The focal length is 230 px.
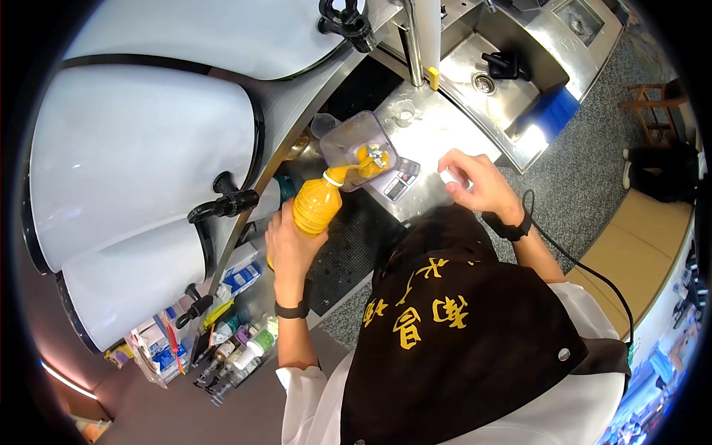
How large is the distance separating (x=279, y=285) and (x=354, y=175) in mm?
323

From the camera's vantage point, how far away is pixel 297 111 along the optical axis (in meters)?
0.278

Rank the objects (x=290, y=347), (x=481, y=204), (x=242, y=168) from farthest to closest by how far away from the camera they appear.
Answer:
(x=290, y=347)
(x=481, y=204)
(x=242, y=168)

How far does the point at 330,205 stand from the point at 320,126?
1.032ft

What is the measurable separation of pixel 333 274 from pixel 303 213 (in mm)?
408

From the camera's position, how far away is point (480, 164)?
0.293m

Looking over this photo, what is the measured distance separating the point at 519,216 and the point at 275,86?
1.464 ft

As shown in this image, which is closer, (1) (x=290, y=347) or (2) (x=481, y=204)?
(2) (x=481, y=204)

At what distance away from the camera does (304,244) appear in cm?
40.8

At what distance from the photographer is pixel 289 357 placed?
1.216 ft

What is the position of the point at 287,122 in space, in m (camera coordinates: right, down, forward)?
(-0.113, -0.156, 0.287)

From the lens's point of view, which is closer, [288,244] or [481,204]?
[481,204]

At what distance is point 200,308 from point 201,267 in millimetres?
84

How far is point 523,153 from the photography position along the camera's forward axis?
0.519m

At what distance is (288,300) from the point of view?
379mm

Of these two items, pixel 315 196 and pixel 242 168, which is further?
pixel 315 196

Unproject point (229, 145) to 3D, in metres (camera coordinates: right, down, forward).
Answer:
(-0.171, -0.107, 0.232)

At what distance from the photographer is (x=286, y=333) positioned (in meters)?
0.377

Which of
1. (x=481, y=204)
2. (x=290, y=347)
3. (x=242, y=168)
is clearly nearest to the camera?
(x=242, y=168)

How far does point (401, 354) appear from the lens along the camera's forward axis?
219 mm

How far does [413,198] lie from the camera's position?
2.096ft

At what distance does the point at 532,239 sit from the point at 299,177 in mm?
707

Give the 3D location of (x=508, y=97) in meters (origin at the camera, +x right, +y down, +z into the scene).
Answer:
(0.566, -0.531, 0.659)
